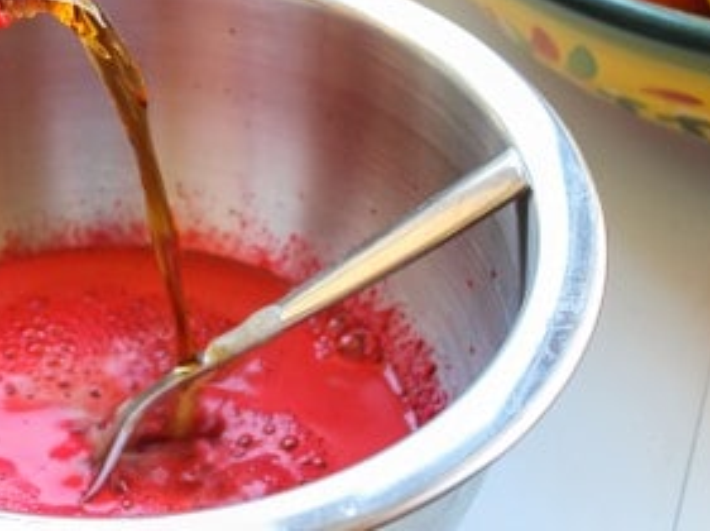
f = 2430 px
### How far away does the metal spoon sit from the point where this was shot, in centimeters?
around 72.2 cm

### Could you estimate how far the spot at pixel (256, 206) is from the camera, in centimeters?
around 83.1 cm

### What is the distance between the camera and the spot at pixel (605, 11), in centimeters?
around 77.9 cm

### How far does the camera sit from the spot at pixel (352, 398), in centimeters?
around 77.2 cm

